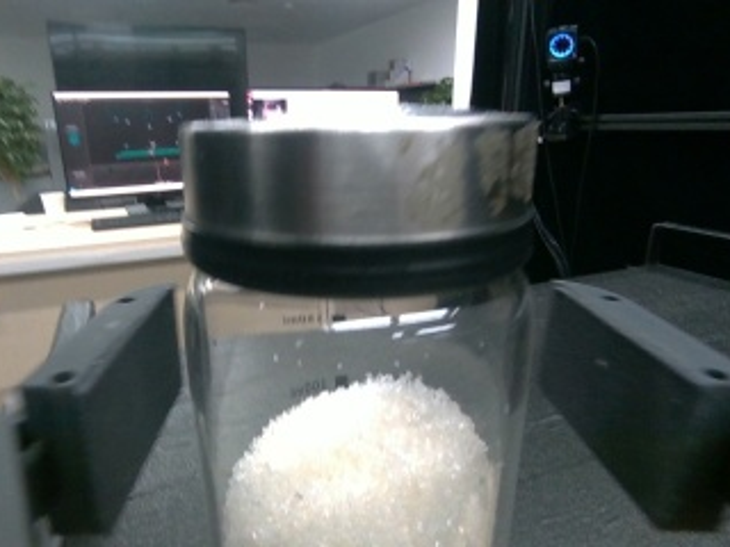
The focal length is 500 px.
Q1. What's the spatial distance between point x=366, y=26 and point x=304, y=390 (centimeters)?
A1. 563.3 centimeters.

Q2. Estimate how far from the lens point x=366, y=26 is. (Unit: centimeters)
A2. 509.2 centimeters.

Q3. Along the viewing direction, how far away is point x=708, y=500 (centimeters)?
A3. 7.8 centimeters.

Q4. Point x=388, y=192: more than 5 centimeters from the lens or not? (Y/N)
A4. Y.

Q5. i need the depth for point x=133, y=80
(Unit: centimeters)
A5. 410.3 centimeters.

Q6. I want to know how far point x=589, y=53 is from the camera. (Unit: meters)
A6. 1.127 meters.

